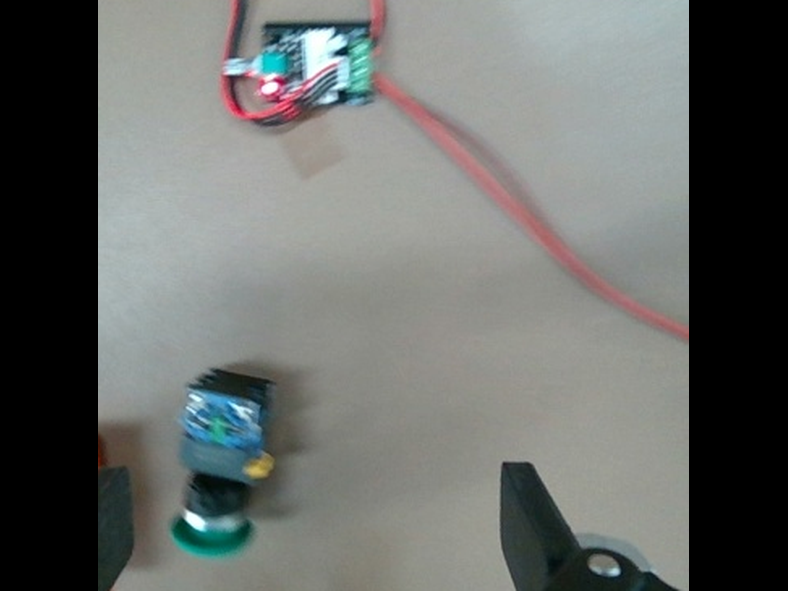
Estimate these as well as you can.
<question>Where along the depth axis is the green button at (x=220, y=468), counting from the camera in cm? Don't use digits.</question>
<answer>twenty-eight centimetres</answer>
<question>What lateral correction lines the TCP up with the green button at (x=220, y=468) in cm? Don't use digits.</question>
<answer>five centimetres left</answer>
